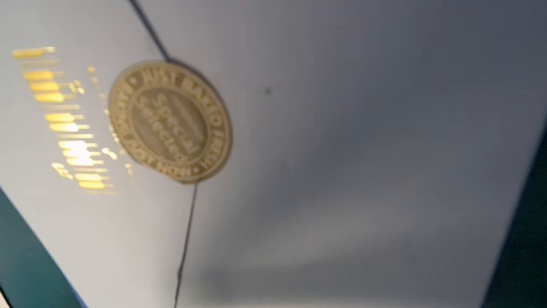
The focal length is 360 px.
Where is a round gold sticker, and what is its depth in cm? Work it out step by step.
Location: (170, 121)
Endpoints: (110, 89), (231, 148)
Size in the image = √((231 − 110)² + (148 − 89)²) = 135 px
Actual size ≈ 3.2 cm
Distance = focal length × actual size ÷ size in the image = 360 × 3.2 ÷ 135 = 8.5 cm
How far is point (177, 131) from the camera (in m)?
0.08
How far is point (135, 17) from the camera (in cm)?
7.0
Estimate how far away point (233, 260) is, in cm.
9.6
